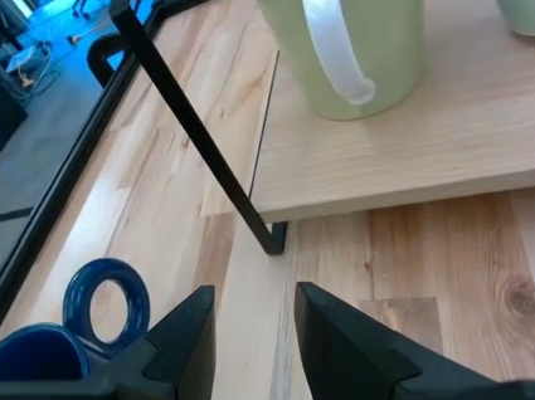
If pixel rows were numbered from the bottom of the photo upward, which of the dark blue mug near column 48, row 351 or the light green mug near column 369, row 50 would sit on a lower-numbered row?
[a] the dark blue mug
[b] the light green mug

[a] the dark blue mug

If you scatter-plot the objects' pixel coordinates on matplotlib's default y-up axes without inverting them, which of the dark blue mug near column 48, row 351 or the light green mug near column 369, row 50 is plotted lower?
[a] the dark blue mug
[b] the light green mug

[b] the light green mug

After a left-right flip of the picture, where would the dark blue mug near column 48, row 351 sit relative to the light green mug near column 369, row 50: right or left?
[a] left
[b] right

[b] right

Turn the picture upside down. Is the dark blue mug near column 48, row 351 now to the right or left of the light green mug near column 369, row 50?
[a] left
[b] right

[b] right

